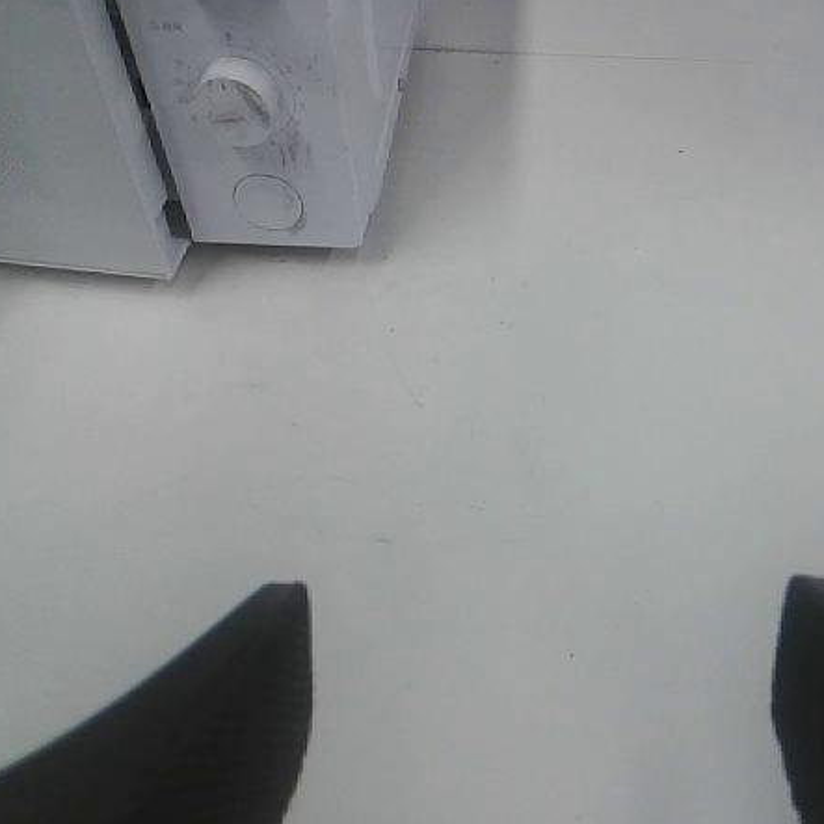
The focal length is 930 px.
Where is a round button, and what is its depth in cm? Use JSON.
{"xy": [270, 203], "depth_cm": 49.2}
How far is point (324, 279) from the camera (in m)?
0.52
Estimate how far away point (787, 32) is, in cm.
72.2
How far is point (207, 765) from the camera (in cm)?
8.5
